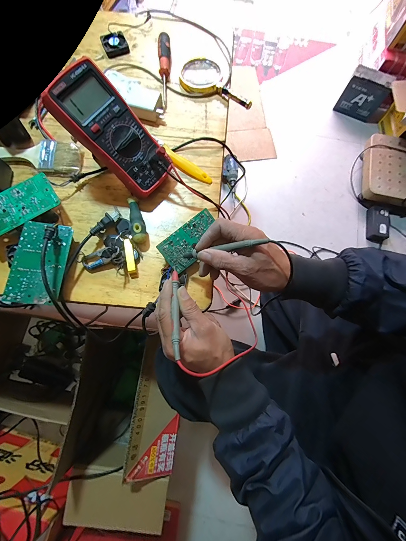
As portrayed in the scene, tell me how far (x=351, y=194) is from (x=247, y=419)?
1110 millimetres

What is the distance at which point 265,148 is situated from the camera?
109.5 centimetres

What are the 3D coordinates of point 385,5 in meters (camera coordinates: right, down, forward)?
(0.848, -1.233, 1.071)

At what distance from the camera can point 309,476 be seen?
0.266 m

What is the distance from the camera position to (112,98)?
333mm

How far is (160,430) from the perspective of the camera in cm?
53.9

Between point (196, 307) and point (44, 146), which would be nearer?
point (196, 307)

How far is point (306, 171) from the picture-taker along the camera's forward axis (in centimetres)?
108.6

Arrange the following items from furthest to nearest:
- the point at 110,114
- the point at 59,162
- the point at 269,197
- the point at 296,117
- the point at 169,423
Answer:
the point at 296,117, the point at 269,197, the point at 169,423, the point at 59,162, the point at 110,114

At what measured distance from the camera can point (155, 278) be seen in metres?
0.375

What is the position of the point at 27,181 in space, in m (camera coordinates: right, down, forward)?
(-0.284, -0.144, 0.374)

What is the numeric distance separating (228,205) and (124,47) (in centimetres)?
62.4

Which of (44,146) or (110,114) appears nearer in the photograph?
(110,114)

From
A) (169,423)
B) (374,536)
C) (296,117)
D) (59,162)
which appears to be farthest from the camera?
(296,117)

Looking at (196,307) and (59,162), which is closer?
(196,307)

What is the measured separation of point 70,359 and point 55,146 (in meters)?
0.658

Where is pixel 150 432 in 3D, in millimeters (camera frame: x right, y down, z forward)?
(-120, 372, 528)

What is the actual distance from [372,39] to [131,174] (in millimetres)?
1559

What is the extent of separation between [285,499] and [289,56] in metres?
1.759

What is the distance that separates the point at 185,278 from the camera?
0.369 meters

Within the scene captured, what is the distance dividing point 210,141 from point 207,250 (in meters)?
0.259

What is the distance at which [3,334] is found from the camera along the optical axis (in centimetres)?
76.9

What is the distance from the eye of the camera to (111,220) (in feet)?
1.227
